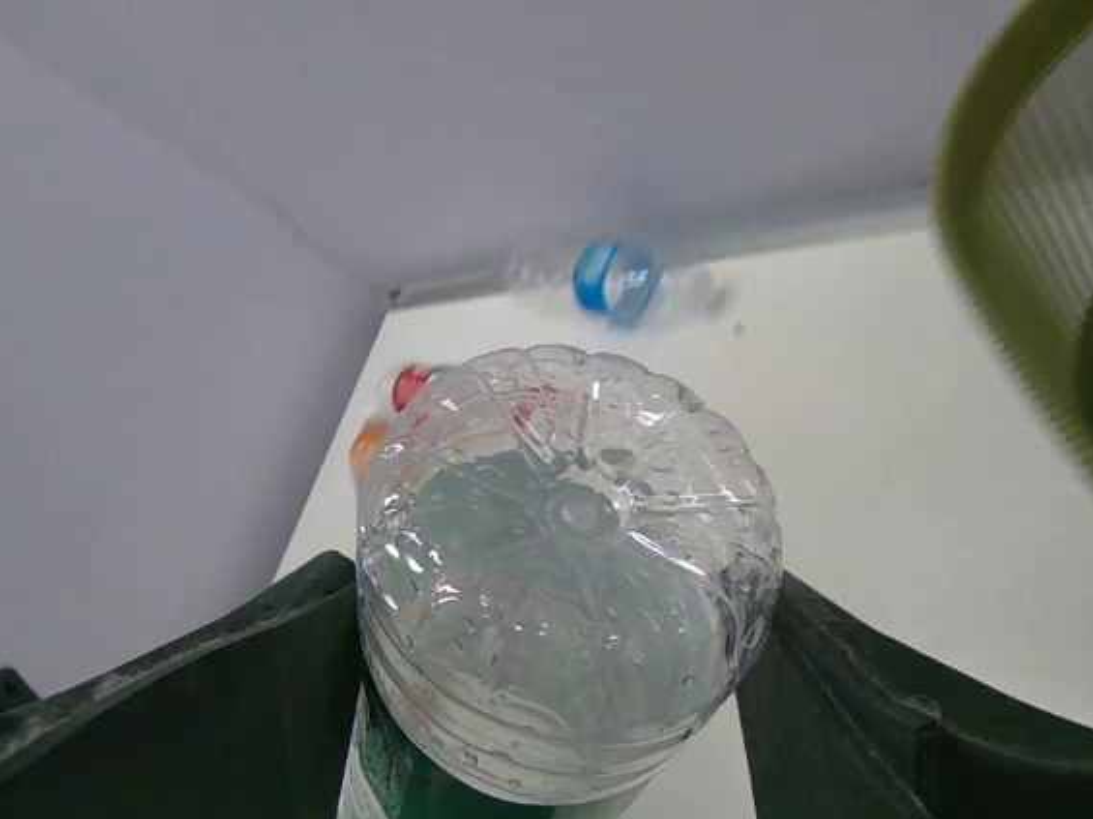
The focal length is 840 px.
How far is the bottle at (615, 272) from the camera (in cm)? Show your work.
True span ≈ 6.3 cm
Edge pixels: (605, 314), (623, 240)
Span in the image = √((623 - 605)² + (314 - 240)²) = 76 px
Distance = focal length · true span / span in the image = 840 · 6.3 / 76 = 69.6 cm
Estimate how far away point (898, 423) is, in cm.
52.6
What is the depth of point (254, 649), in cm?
9.4
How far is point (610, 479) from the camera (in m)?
0.11
